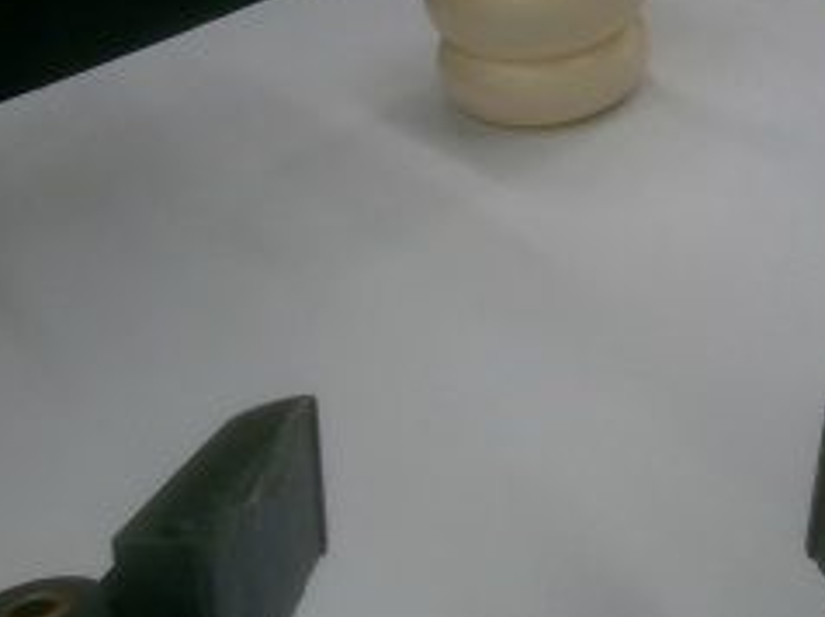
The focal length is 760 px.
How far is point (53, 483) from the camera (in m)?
0.242
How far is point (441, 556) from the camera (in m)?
0.207
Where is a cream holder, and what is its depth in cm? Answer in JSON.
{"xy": [542, 53], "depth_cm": 32.2}
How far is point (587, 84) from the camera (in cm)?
33.3
